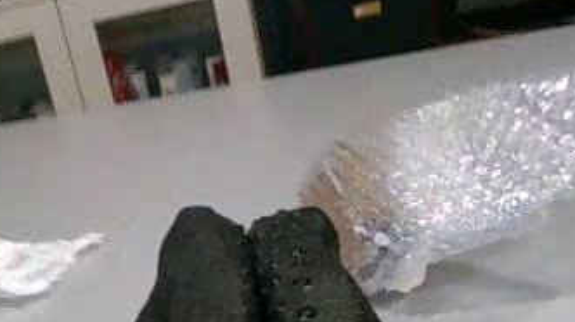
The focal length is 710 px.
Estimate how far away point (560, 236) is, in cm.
33.4
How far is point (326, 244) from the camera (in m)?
0.091
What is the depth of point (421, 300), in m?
0.309
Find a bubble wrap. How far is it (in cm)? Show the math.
Position in the image: (456, 175)
Endpoints: (444, 100), (513, 235)
Span in the image = √((513 - 444)² + (235 - 100)²) = 152 px
Actual span ≈ 6.7 cm
Distance from the camera = focal length · actual span / span in the image = 710 · 6.7 / 152 = 31.3 cm
